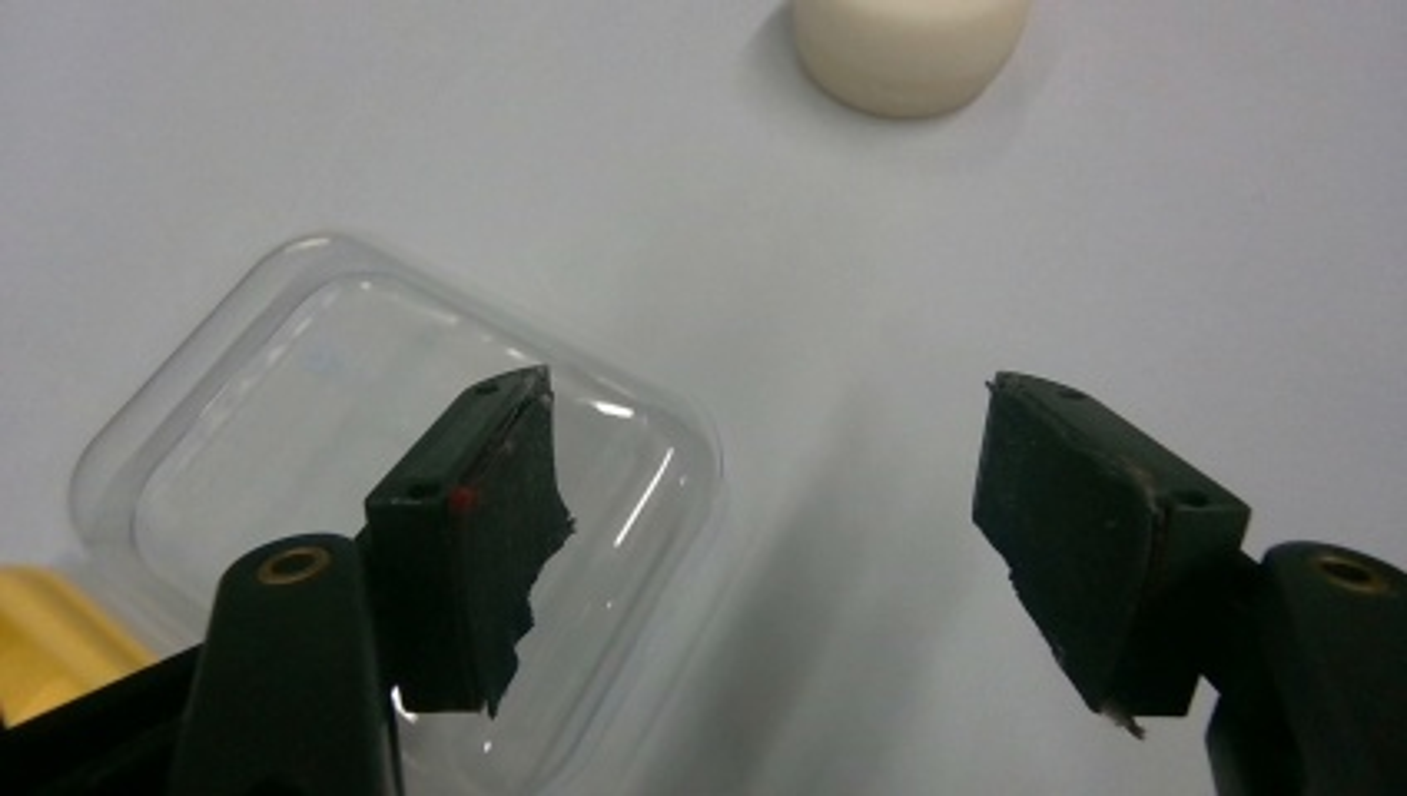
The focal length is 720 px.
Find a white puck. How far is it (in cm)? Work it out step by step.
Location: (907, 51)
Edges: (798, 59), (1007, 59)
Size in pixels = 1007 - 798 = 209 px
Physical size ≈ 5.8 cm
Depth = focal length · physical size / size in pixels = 720 · 5.8 / 209 = 20.0 cm
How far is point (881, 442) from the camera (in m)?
0.17
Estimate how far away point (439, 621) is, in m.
0.07
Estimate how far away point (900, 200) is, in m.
0.20
